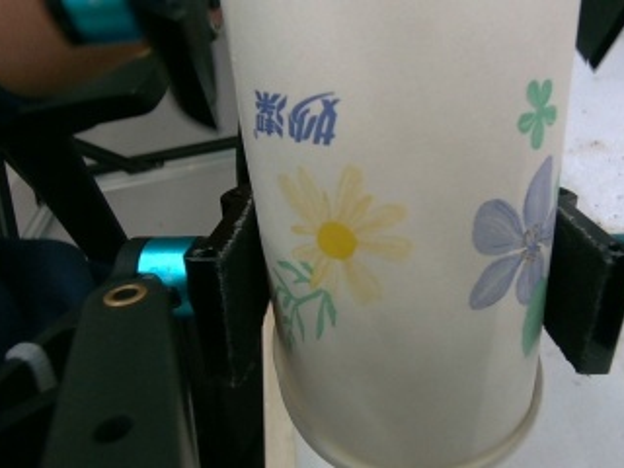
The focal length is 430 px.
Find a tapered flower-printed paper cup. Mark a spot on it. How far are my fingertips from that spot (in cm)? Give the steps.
Where the fingertips would meet: pixel (394, 258), depth ≈ 11.2 cm
Tapered flower-printed paper cup: pixel (402, 94), depth ≈ 6.0 cm
Forward = object depth - fingertip depth = 6.0 - 11.2 = -5.2 cm
Right of the fingertips ≈ -0.3 cm
Down from the fingertips ≈ -2.6 cm
Distance = sqrt(forward^2 + right^2 + down^2) = sqrt((-5.2)^2 + (-0.3)^2 + (-2.6)^2) = 5.8 cm
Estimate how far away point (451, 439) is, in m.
0.084
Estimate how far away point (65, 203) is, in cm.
43.4
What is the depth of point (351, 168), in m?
0.066
